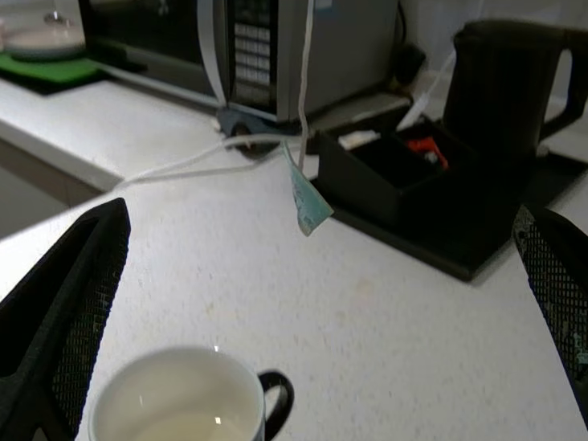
the matte black kettle physical width: 16.4cm
